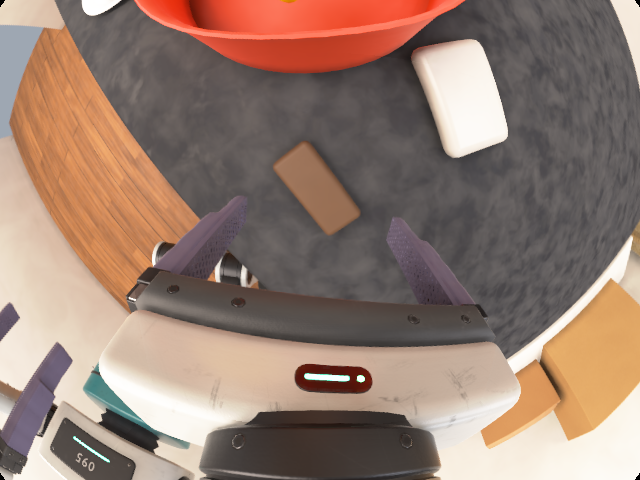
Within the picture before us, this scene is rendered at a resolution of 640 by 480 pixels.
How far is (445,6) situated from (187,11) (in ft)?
1.037

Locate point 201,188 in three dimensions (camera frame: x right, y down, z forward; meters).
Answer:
(-0.176, -0.077, 0.320)

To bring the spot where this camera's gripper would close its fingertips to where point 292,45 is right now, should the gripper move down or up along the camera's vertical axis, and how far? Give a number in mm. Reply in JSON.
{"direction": "up", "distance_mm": 143}

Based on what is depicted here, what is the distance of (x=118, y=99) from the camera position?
0.242m

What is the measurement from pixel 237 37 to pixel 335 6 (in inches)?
7.32

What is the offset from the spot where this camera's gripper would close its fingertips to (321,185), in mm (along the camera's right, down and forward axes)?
(3, -52, 98)

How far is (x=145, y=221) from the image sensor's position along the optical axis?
3.640ft

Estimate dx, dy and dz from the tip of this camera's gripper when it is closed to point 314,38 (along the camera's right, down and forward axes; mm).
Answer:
(-3, -131, -75)

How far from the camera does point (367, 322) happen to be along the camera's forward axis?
7.1 centimetres

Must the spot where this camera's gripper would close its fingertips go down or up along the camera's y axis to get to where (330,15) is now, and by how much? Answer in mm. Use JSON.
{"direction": "up", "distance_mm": 267}

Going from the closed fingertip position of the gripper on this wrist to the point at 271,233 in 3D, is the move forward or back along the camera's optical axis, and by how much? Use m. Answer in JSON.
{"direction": "forward", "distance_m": 0.146}

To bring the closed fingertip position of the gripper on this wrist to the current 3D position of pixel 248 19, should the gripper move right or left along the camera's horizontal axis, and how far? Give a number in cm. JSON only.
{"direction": "left", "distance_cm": 9.3}

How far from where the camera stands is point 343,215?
324 mm

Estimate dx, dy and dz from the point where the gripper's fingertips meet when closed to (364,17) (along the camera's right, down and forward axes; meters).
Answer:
(0.058, -0.268, 0.001)

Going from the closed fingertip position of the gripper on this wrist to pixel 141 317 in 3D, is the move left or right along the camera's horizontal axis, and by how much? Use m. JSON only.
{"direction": "left", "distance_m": 0.052}

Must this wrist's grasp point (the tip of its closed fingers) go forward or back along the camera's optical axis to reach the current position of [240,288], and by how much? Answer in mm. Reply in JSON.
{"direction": "back", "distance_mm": 131}

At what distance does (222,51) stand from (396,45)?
0.647ft

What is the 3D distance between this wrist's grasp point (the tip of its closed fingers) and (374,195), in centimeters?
15.0

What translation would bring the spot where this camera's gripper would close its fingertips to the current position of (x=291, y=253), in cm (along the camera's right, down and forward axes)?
(-4.4, 4.0, 16.2)

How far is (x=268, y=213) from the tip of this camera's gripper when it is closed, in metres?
0.153
